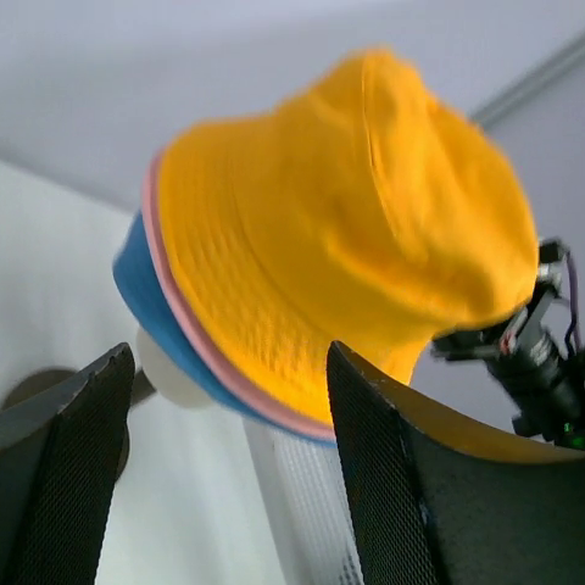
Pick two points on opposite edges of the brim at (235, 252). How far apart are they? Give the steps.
Physical span ≈ 17.8 cm
Opposite edges: (197, 127), (282, 403)
Apparent span = √((282 - 197)² + (403 - 127)²) = 289 px
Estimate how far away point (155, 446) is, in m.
0.61
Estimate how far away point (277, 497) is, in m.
0.72
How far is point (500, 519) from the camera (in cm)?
5.6
